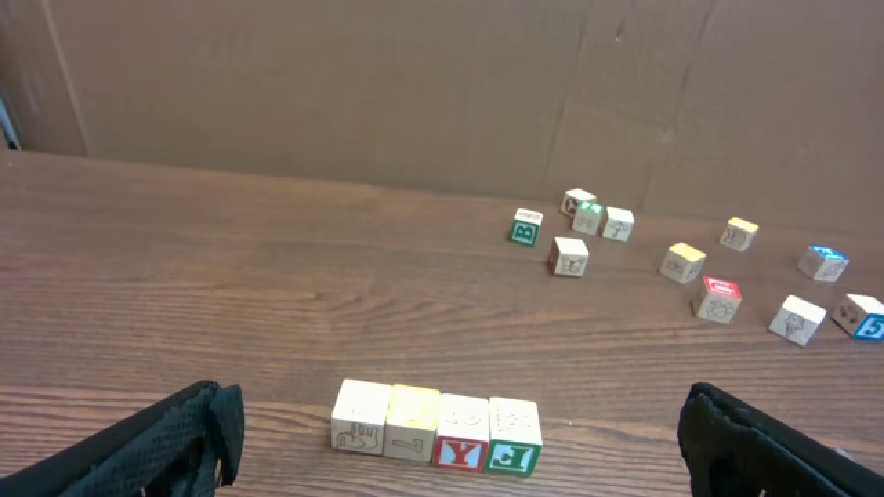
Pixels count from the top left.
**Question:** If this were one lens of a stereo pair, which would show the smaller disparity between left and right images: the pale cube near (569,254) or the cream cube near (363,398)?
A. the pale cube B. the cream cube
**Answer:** A

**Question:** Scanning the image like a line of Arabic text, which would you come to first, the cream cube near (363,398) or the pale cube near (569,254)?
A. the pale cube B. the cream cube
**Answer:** A

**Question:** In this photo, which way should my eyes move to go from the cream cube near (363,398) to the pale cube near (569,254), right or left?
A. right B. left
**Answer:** A

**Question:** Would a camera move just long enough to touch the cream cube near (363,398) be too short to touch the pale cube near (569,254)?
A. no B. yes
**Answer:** B

